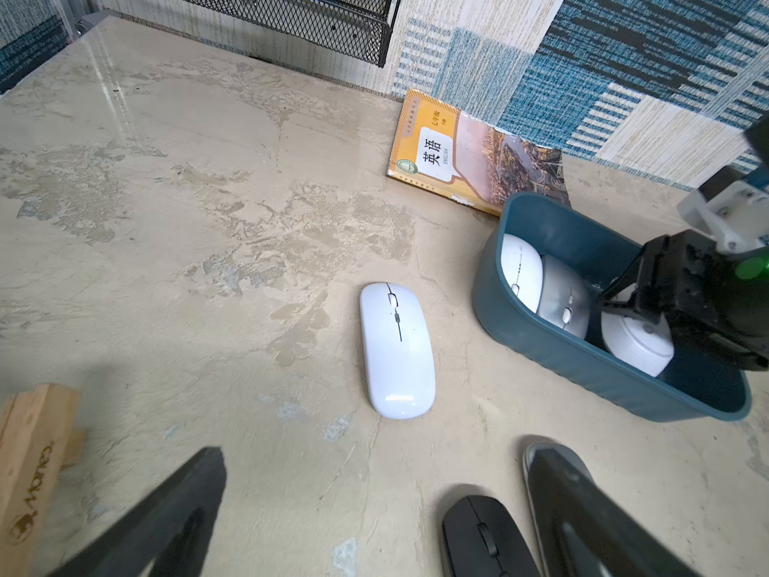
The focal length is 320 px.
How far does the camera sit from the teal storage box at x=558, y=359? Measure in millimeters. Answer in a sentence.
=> The teal storage box has a depth from the camera of 288 mm.
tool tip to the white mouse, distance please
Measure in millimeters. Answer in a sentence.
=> Measured from the fingertips, the white mouse is 299 mm away.
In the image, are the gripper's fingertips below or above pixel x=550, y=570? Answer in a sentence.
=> In the image, the gripper's fingertips are above pixel x=550, y=570.
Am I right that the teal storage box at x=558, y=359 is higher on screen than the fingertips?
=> Yes.
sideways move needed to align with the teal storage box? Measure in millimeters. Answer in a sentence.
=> The side offset from the fingertips to the teal storage box works out to 159 mm right.
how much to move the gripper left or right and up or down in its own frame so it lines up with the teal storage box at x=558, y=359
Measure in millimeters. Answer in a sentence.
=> Aligning the claw with the teal storage box at x=558, y=359 in the gripper's own frame takes 159 mm right and 102 mm down.
